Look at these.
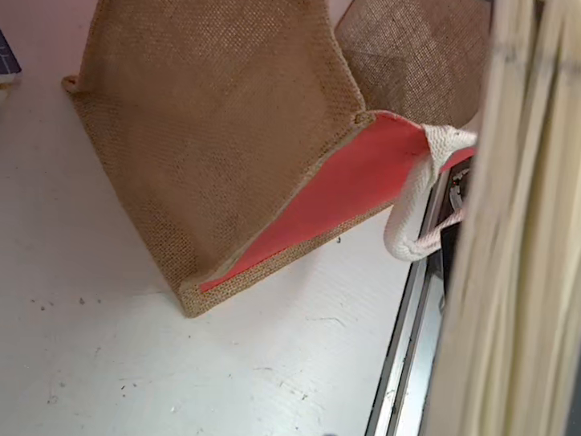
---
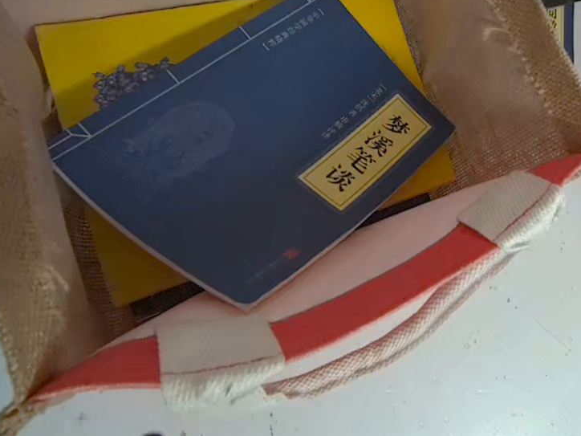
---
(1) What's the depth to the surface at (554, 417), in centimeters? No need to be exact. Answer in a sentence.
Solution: The surface at (554, 417) has a depth from the camera of 44 centimetres.
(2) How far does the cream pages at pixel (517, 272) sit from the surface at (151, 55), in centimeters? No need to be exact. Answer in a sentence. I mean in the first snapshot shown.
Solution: The Euclidean distance from the surface at (151, 55) to the cream pages at pixel (517, 272) measures 34 centimetres.
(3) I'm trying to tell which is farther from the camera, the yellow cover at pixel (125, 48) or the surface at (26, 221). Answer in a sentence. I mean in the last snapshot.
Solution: Of the yellow cover at pixel (125, 48) and the surface at (26, 221), the camera is farther from the yellow cover at pixel (125, 48).
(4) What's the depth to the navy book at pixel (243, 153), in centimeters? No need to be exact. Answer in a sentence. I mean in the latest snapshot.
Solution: The navy book at pixel (243, 153) is at a depth of 31 centimetres.
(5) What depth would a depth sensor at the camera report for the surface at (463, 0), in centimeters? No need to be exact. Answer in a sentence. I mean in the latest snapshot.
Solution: The distance between the camera and the surface at (463, 0) comes out to 28 centimetres.
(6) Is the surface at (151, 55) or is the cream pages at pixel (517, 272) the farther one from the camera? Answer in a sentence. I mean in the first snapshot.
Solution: Depth comparison of the surface at (151, 55) and the cream pages at pixel (517, 272): the farther is the surface at (151, 55).
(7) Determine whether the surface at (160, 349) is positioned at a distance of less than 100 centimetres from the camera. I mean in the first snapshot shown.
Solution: Yes
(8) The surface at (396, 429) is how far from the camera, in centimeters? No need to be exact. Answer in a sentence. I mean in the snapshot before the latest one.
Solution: By my estimate, the surface at (396, 429) is 45 centimetres from the camera.
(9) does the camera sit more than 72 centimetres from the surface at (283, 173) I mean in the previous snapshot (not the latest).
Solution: No
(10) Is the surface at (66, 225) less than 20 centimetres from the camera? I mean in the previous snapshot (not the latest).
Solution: No
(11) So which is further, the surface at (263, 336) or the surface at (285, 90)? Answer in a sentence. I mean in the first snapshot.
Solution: Ranking the surface at (263, 336) and the surface at (285, 90) by depth, the farther comes out as the surface at (263, 336).
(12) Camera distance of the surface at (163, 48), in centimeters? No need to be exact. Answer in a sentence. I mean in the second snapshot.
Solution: The estimated depth of the surface at (163, 48) from the camera is 33 centimetres.
